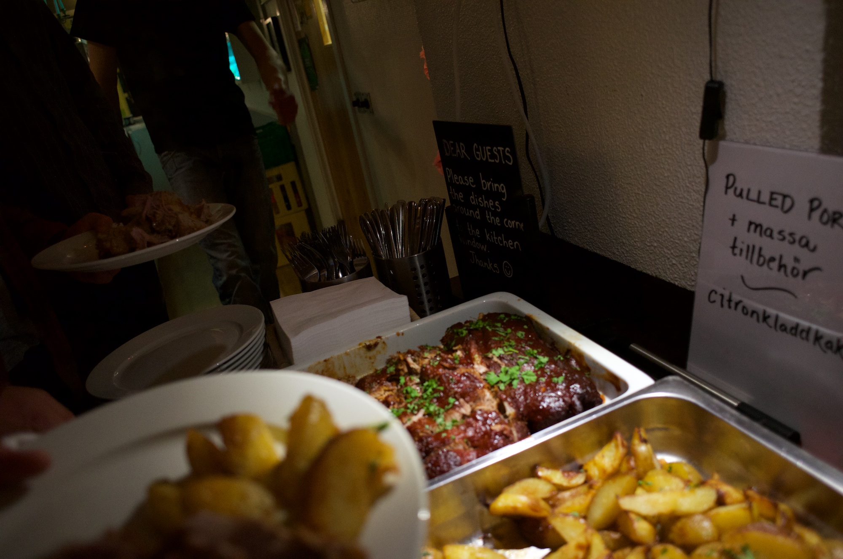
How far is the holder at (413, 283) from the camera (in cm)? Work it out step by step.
Edge pixels: (378, 278), (445, 260)
Real size ≈ 12.3 cm
Size in the image = √((445 − 378)² + (278 − 260)²) = 69 px
Focal length ≈ 650 px
Distance = focal length × real size ÷ size in the image = 650 × 12.3 ÷ 69 = 115.9 cm
